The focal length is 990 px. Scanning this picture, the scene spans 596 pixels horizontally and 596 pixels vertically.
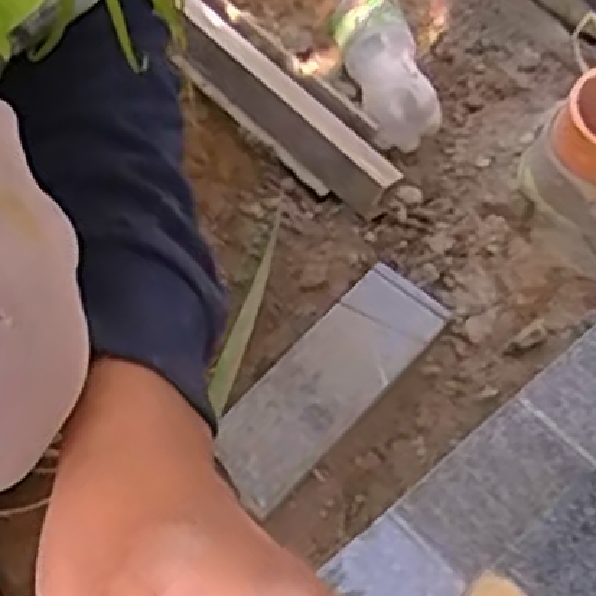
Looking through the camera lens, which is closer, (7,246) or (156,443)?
(7,246)

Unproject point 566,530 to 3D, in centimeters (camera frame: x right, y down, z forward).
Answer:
(15.1, 13.2, 56.3)

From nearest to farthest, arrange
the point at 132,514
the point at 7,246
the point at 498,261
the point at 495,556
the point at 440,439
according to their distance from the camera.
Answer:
the point at 7,246
the point at 132,514
the point at 495,556
the point at 440,439
the point at 498,261

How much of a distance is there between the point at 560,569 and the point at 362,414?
0.20m

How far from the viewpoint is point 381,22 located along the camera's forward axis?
833 millimetres

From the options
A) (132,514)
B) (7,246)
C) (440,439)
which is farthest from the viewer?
(440,439)

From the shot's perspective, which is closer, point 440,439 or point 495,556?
point 495,556

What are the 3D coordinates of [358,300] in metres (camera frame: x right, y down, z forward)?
(0.044, 0.003, 0.736)

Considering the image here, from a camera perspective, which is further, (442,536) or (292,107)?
(292,107)

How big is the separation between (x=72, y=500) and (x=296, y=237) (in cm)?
52.6

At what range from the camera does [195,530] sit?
0.24m

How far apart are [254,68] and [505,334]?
29.2 centimetres

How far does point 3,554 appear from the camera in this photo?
61.6 centimetres

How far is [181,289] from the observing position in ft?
1.06

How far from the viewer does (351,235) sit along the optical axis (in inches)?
30.84

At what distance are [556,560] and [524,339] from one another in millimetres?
194

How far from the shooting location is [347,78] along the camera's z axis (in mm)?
883

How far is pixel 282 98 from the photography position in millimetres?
801

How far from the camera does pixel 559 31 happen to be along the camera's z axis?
0.88 metres

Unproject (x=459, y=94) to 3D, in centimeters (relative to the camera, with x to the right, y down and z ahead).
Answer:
(13.6, -17.2, 87.4)

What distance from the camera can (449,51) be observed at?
886 mm

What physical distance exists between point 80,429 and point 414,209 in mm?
551

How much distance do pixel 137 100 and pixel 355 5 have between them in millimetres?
532
